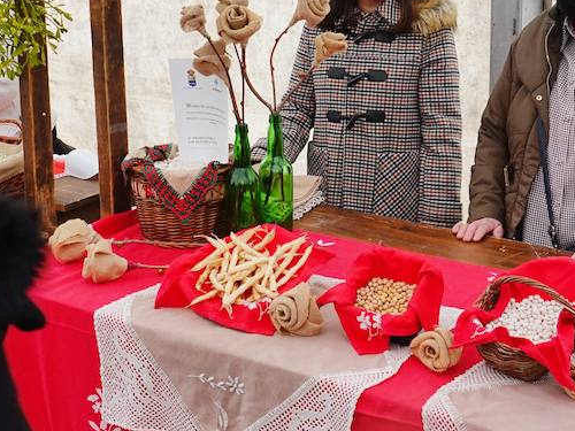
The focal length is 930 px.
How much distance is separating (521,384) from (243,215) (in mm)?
896

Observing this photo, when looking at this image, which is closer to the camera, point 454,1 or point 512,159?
point 512,159

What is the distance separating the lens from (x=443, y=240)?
2281 mm

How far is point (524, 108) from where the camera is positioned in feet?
8.45

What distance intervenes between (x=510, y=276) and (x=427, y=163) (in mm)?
1459

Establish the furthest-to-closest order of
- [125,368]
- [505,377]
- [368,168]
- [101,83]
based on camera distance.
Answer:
[368,168], [101,83], [125,368], [505,377]

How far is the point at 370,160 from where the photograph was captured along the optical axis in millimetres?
3028

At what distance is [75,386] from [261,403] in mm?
512

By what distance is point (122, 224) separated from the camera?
2.40m

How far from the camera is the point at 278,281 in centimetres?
188

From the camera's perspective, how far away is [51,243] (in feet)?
7.29

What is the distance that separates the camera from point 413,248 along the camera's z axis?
224cm

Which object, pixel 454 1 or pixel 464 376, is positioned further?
pixel 454 1

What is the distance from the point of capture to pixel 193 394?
1.77 m

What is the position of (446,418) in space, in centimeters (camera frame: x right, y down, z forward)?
(25, 31, 148)

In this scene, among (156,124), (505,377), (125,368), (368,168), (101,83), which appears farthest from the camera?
(156,124)

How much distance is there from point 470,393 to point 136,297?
0.75 metres

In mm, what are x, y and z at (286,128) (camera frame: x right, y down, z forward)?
(-1, -302, 3164)

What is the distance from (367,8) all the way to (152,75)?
1.64m

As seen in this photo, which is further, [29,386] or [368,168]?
[368,168]

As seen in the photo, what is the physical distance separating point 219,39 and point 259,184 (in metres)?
0.37

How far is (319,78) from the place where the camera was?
3.06 meters

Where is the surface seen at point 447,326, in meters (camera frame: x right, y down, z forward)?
(0.30, 0.20, 1.75)
